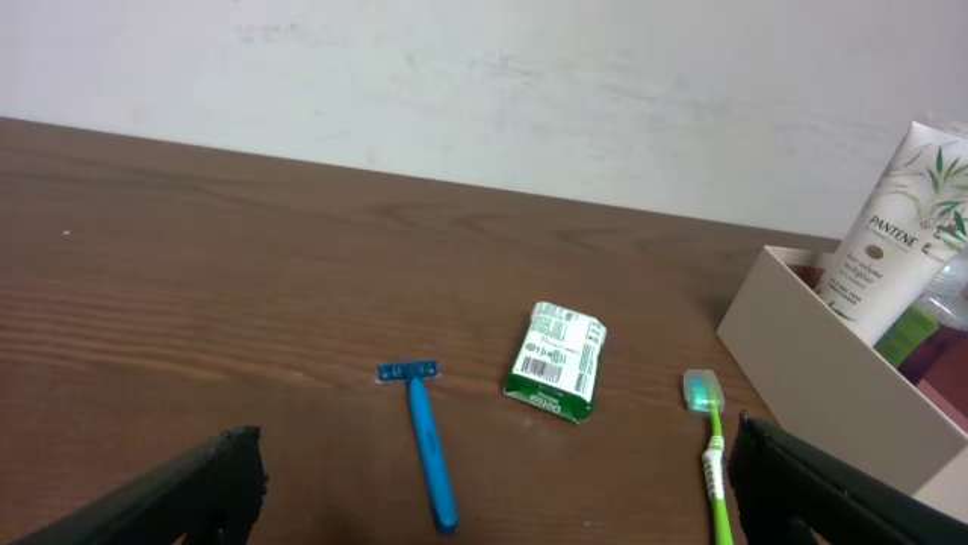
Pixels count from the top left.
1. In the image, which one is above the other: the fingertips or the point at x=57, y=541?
the fingertips
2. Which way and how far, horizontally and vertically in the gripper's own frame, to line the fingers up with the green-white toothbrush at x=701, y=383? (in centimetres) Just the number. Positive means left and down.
[-15.6, 15.8]
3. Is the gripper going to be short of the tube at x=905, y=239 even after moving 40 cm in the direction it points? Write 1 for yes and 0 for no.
0
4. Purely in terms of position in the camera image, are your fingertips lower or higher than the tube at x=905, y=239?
lower
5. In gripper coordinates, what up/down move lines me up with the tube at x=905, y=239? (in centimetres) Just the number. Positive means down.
4.1
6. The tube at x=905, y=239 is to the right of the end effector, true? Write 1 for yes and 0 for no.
1
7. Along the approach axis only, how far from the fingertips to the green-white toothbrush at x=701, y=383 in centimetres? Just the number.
21.6
